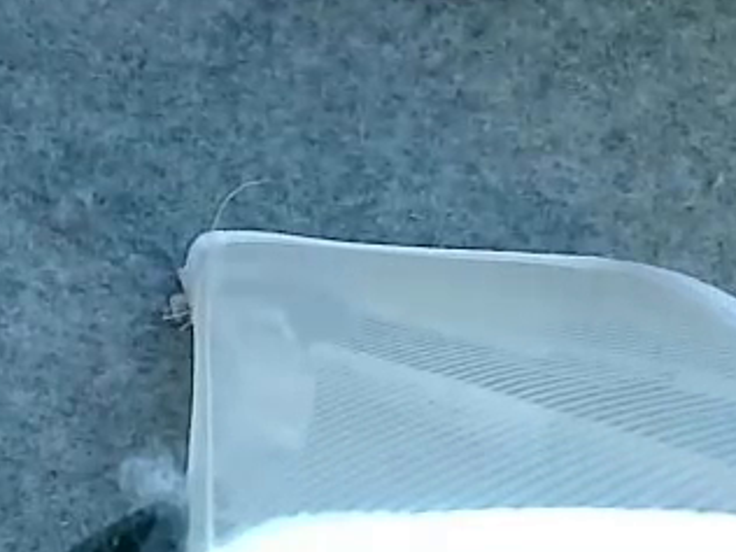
For this image, determine the depth of the spot at (238, 87). Answer in a sentence.

The distance between the lens and the spot at (238, 87) is 30.2 cm.

what is distance of the spot at (43, 371) to the camera
Answer in a sentence.

The photo places the spot at (43, 371) at a depth of 27.4 cm.

How far is the spot at (136, 96) from me, looking through this camera? Answer in a sentence.

In this image, the depth of the spot at (136, 96) is roughly 29.6 cm.

Determine whether the spot at (82, 441) is positioned at a distance of less than 20 cm from the camera. Yes or no?

No.

Distance between the spot at (199, 98) and the spot at (238, 87) please
Answer in a sentence.

The vector from the spot at (199, 98) to the spot at (238, 87) has a length of 1.2 cm.

what depth is the spot at (189, 17) at
Answer in a sentence.

The range from the camera to the spot at (189, 17) is 30.4 cm.

Guess how far the spot at (350, 1) is from the lens. Answer in a sentence.

The depth of the spot at (350, 1) is 31.3 cm.

What's the z-distance of the spot at (199, 98) from the camera? Answer in a sentence.

The z-distance from the camera to the spot at (199, 98) is 29.9 cm.

